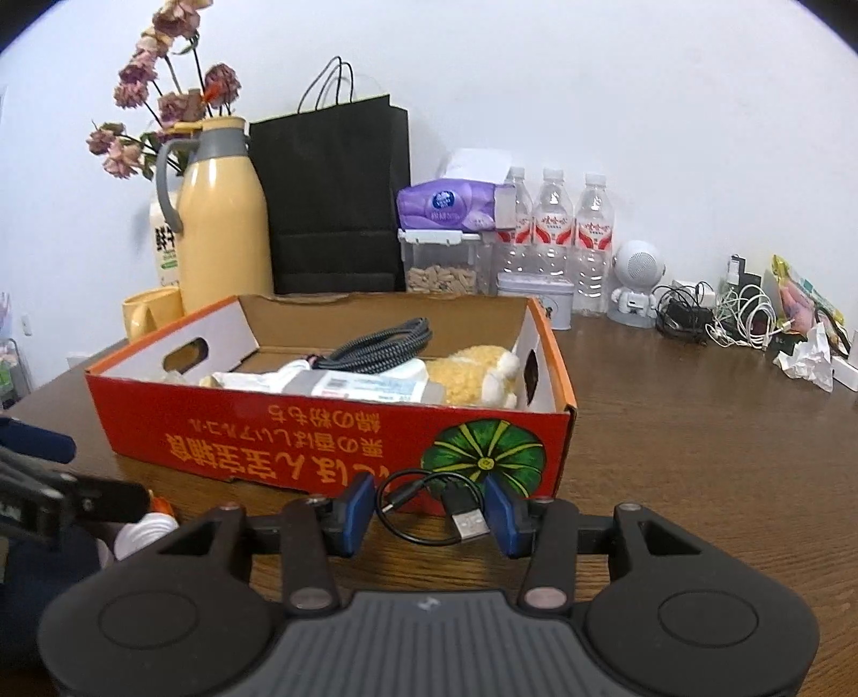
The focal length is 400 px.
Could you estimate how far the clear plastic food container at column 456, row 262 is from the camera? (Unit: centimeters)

50.5

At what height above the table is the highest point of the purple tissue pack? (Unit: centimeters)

18.1

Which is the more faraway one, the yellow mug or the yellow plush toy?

yellow mug

